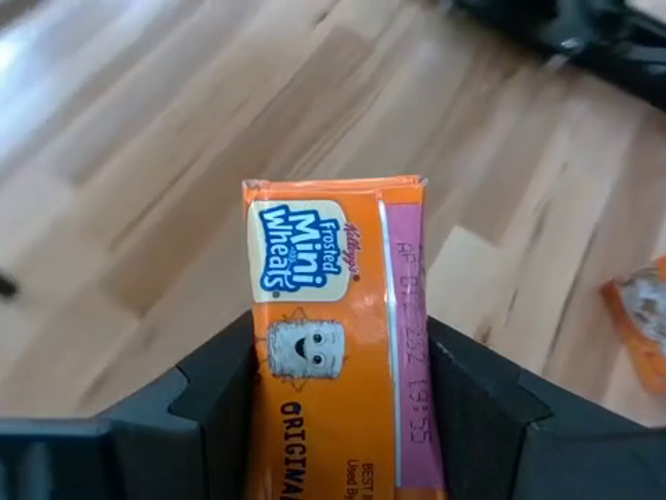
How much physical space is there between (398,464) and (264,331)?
3.4 centimetres

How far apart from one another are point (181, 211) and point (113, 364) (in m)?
0.105

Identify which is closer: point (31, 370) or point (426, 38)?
point (31, 370)

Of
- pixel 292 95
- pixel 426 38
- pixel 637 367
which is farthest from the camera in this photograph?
pixel 426 38

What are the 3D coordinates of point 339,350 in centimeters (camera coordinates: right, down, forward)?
(0.1, 1.9, 8.4)

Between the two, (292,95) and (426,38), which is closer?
(292,95)

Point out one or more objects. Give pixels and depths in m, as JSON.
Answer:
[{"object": "orange box", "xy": [339, 334], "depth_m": 0.085}]

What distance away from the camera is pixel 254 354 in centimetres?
8.4

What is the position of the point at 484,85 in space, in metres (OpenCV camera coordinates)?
(0.125, -0.136, 0.382)

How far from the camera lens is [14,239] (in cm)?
26.8

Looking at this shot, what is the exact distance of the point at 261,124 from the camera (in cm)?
33.2

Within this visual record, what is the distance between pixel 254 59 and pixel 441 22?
0.563 feet

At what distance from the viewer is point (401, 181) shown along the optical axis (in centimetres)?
9.7

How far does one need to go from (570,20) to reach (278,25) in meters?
0.243

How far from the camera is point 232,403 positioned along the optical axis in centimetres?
6.9

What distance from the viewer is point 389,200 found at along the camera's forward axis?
0.094 meters

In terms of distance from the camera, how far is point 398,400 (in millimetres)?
83

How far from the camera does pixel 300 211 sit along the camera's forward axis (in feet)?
0.300
